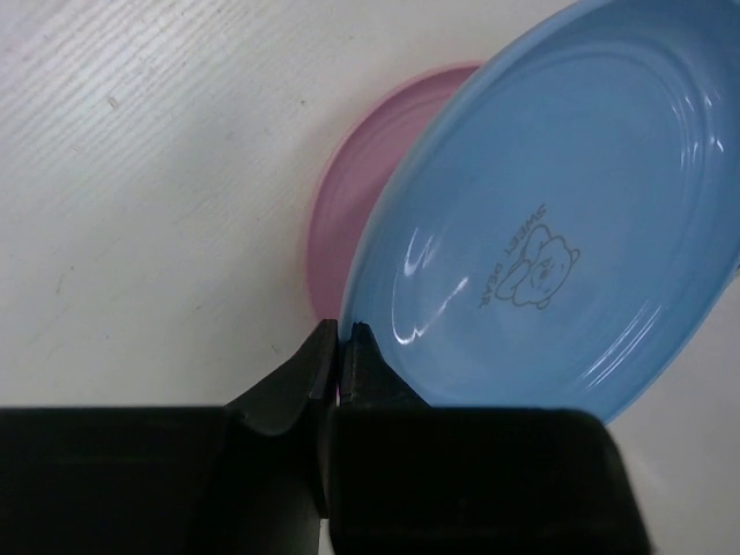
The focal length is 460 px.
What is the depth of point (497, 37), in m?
0.251
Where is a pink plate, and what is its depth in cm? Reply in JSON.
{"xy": [371, 150], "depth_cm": 24.8}
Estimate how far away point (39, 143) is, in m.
0.206
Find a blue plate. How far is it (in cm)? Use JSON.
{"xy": [548, 249], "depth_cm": 18.5}
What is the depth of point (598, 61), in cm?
15.3
